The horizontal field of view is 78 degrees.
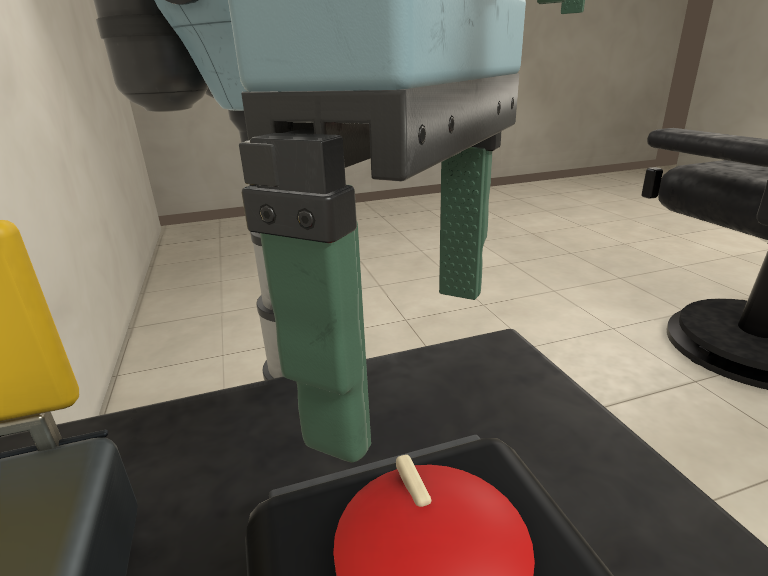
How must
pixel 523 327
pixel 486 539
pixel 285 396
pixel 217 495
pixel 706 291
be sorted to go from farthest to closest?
pixel 706 291 → pixel 523 327 → pixel 285 396 → pixel 217 495 → pixel 486 539

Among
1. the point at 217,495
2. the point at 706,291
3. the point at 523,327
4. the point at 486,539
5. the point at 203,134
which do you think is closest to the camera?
the point at 486,539

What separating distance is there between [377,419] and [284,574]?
173 millimetres

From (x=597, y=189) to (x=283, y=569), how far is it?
5113mm

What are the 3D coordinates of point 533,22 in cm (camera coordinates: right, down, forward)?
(150.4, -267.2, 475.7)

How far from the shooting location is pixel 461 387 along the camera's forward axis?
0.370 m

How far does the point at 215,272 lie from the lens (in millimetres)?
3102

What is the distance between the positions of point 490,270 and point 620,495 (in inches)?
108.51

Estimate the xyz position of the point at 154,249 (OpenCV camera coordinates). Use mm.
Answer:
(-1723, -289, 3549)

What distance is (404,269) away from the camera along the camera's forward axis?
3033 mm

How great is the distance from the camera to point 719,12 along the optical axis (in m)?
4.746

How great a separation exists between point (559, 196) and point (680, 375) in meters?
2.883

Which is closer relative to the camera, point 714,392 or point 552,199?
point 714,392

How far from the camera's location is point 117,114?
3.079 m

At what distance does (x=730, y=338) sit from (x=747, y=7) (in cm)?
429.7

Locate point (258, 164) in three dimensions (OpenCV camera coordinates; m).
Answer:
(-0.029, -0.028, 0.108)

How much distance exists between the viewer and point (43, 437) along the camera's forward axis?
219 millimetres

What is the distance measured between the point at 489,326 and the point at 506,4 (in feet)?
7.410

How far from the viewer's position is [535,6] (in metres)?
4.699

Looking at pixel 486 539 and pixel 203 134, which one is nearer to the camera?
pixel 486 539

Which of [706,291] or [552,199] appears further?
[552,199]

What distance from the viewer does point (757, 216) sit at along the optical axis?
4.964 feet

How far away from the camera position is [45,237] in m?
1.626
